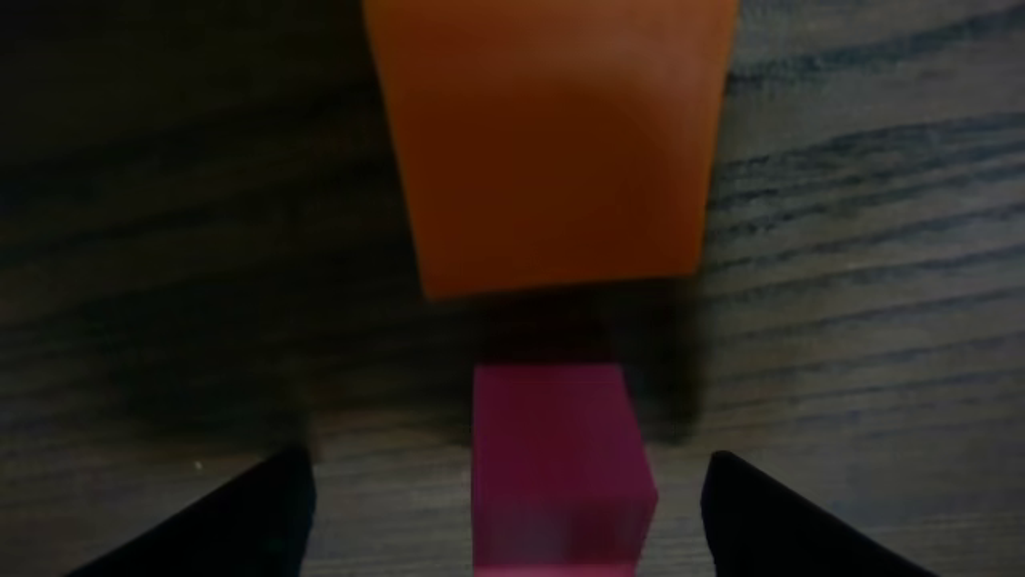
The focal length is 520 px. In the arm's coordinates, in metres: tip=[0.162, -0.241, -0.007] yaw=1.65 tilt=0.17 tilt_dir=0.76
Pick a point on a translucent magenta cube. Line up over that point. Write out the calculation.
Translucent magenta cube: pixel (559, 457)
Where the gripper would land: (500, 445)
Offset right in the picture ≈ 0.008 m
Offset up in the picture ≈ 0.022 m, after correcting for the viewing angle (in raw pixels, the point is below the landing spot)
Picture right, in the arm's axes = (cos(yaw), sin(yaw)) = (cos(1.65), sin(1.65)) = (-0.079, 0.997)
Picture up, in the arm's axes = (-sin(yaw), cos(yaw)) = (-0.997, -0.079)
Move = offset right * picture right + offset up * picture up = 0.008 * (-0.079, 0.997) + 0.022 * (-0.997, -0.079) = (-0.023, 0.006) m
New position = tip + move = (0.162, -0.241) + (-0.023, 0.006) = (0.139, -0.235) m
Length of the move = sqrt((-0.023)^2 + 0.006^2) = 0.024 m
Lined up already (within 0.02 m)? 0.024 >= 0.02, so no
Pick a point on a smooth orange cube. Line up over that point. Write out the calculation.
Smooth orange cube: pixel (553, 145)
Where the gripper would land: (500, 445)
Offset right in the picture ≈ 0.005 m
Offset up in the picture ≈ 0.070 m
Picture right, in the arm's axes = (cos(yaw), sin(yaw)) = (cos(1.65), sin(1.65)) = (-0.079, 0.997)
Picture up, in the arm's axes = (-sin(yaw), cos(yaw)) = (-0.997, -0.079)
Move = offset right * picture right + offset up * picture up = 0.005 * (-0.079, 0.997) + 0.070 * (-0.997, -0.079) = (-0.070, -0.001) m
New position = tip + move = (0.162, -0.241) + (-0.070, -0.001) = (0.092, -0.242) m
Length of the move = sqrt((-0.070)^2 + (-0.001)^2) = 0.070 m
Lined up already (within 0.02 m)? 0.070 >= 0.02, so no
